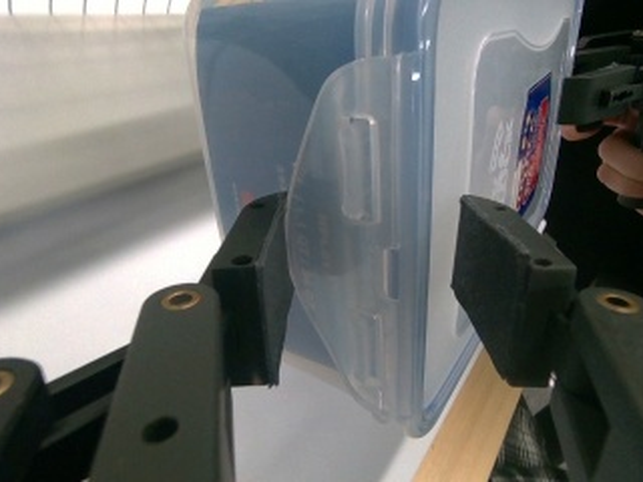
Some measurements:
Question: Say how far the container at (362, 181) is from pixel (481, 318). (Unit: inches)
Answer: 1.7 inches.

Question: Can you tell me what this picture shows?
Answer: A clear plastic container with a clip-on lid is tilted on its side between the two black jaws of a gripper, above a white surface.

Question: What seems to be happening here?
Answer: A gripper seems to be grasping or moving a plastic container.

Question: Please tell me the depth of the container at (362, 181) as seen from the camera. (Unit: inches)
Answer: 4.4 inches.

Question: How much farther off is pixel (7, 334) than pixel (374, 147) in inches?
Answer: 4.0 inches.

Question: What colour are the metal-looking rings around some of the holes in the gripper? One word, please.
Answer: Gold

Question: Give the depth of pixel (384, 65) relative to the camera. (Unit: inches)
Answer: 3.9 inches.

